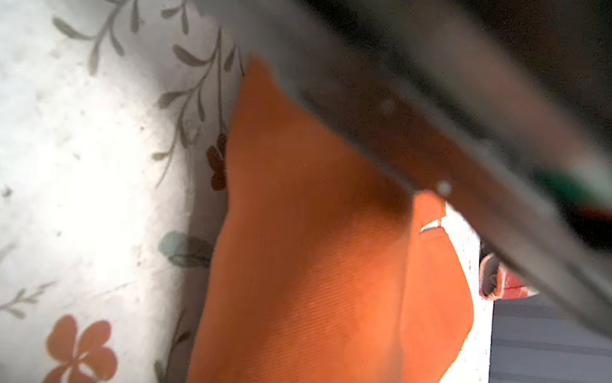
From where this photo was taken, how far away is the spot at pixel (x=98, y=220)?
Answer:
~9.5cm
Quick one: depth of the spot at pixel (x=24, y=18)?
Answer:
~8.5cm
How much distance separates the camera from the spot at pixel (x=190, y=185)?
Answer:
~11.7cm
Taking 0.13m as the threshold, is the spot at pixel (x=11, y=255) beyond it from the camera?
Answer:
nope
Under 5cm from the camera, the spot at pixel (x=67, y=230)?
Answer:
nope
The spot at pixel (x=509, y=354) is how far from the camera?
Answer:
~68.7cm
